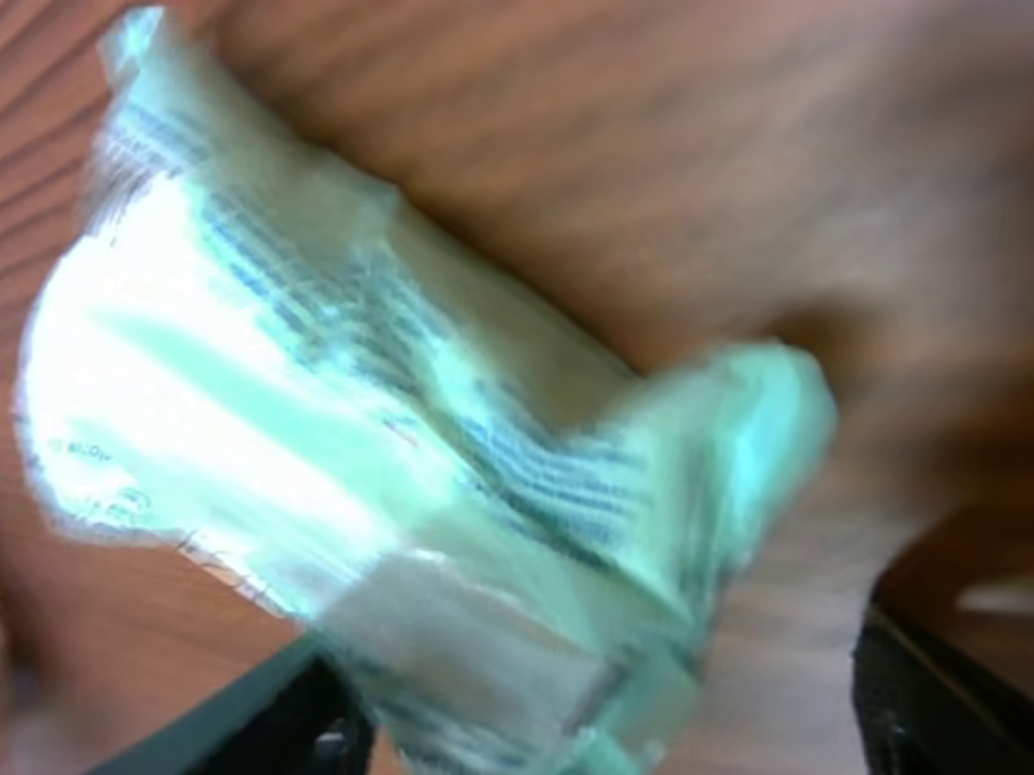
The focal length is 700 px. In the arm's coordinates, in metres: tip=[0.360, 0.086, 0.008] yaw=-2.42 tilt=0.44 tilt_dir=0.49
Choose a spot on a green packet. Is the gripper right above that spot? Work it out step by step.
Green packet: pixel (317, 407)
Where the gripper would land: (614, 640)
Error right in the image: about -0.033 m
Error up in the image: about 0.033 m
Image right, in the arm's axes = (cos(yaw), sin(yaw)) = (cos(-2.42), sin(-2.42)) = (-0.751, -0.661)
Image up, in the arm's axes = (-sin(yaw), cos(yaw)) = (0.661, -0.751)
Move = error right * image right + error up * image up = -0.033 * (-0.751, -0.661) + 0.033 * (0.661, -0.751) = (0.047, -0.003) m
New position = tip + move = (0.360, 0.086) + (0.047, -0.003) = (0.407, 0.083) m
Length of the move = sqrt(0.047^2 + (-0.003)^2) = 0.047 m
Lined up (within 0.02 m)? 0.047 >= 0.02, so no
